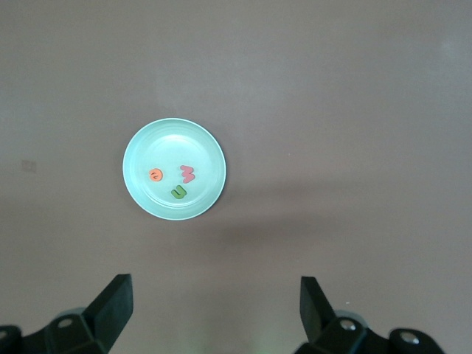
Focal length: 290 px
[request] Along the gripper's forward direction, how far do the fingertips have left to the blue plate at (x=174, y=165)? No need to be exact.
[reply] Around 41 centimeters to go.
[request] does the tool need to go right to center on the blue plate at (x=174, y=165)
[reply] No.
